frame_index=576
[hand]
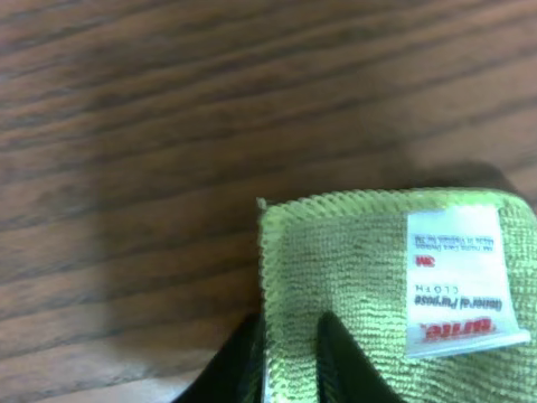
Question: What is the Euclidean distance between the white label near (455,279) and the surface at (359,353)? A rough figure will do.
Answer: 4 cm

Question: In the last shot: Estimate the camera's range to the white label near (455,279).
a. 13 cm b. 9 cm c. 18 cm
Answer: b

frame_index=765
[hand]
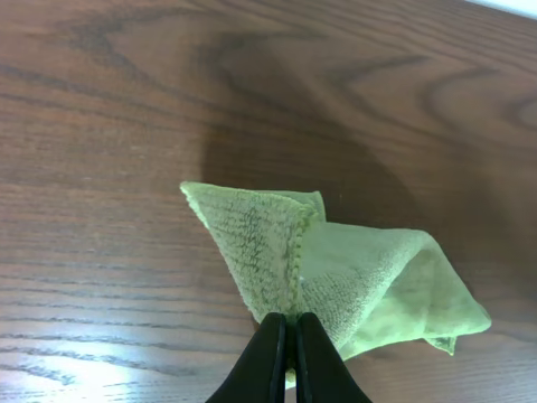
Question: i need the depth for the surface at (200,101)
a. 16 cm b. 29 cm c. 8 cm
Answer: b

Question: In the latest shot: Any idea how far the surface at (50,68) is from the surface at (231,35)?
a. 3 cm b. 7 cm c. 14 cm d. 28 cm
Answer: c

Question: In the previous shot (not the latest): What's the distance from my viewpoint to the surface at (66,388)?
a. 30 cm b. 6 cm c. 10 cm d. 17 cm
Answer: c

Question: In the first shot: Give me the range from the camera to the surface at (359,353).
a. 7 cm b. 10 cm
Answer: a

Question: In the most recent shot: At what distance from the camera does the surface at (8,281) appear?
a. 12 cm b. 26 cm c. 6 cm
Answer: b

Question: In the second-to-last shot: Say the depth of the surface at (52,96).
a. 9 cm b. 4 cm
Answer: a

